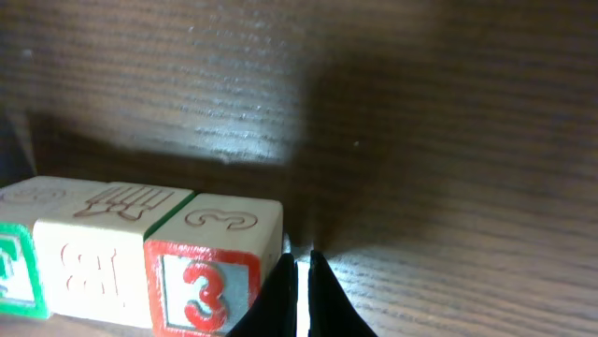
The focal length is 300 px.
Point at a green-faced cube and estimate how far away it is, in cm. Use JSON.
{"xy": [30, 197], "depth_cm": 9.0}
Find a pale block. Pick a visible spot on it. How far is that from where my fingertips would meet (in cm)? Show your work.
Where the fingertips would meet: pixel (295, 278), depth ≈ 9.5 cm
Pale block: pixel (90, 237), depth ≈ 7.7 cm
Forward = object depth − fingertip depth = 7.7 − 9.5 = -1.8 cm
Right of the fingertips ≈ -5.2 cm
Down from the fingertips ≈ -1.7 cm
Total distance = √(forward² + right² + down²) = √((-1.8)² + (-5.2)² + (-1.7)²) = 5.8 cm
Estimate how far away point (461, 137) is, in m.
0.09
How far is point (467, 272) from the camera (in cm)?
9.7
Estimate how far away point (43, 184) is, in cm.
9.8
